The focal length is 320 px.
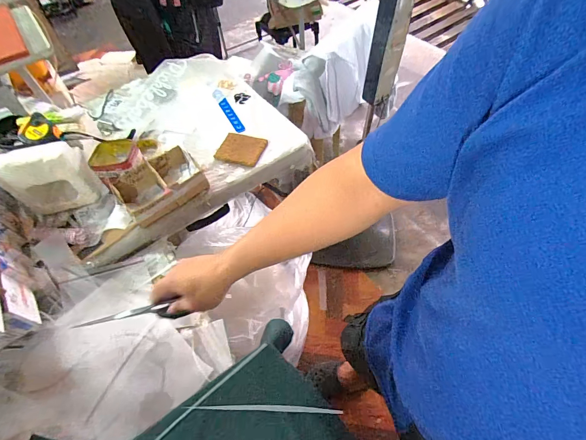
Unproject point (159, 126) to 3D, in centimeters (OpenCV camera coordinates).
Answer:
(-37.3, -25.9, 87.6)

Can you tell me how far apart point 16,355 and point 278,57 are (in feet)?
4.306

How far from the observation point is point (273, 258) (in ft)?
1.333

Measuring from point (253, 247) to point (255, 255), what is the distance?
11 millimetres

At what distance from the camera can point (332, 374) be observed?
112.8 centimetres

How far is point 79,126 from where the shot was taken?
74.0 centimetres

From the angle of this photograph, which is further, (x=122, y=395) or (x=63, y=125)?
(x=63, y=125)

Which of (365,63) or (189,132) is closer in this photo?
(189,132)

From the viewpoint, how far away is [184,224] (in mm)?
724

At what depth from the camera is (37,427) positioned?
50.8 cm

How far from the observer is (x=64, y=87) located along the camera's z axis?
218.1 centimetres

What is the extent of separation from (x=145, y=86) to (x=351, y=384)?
119.9 centimetres

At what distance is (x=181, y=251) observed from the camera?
992 mm

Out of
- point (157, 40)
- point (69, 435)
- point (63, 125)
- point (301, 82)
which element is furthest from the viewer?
point (157, 40)

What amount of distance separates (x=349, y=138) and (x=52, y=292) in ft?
5.393

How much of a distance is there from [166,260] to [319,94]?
0.756 m

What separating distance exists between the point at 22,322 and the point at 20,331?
0.066 ft

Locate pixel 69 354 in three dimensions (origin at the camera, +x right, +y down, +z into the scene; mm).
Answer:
(-399, 239, 561)

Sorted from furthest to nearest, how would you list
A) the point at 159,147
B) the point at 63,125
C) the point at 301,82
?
1. the point at 301,82
2. the point at 159,147
3. the point at 63,125

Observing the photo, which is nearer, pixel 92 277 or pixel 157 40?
pixel 92 277

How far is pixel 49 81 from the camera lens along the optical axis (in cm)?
206.4

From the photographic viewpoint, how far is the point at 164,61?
3.459 ft

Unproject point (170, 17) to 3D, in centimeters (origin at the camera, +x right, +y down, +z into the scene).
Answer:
(-46.8, -77.0, 120.0)
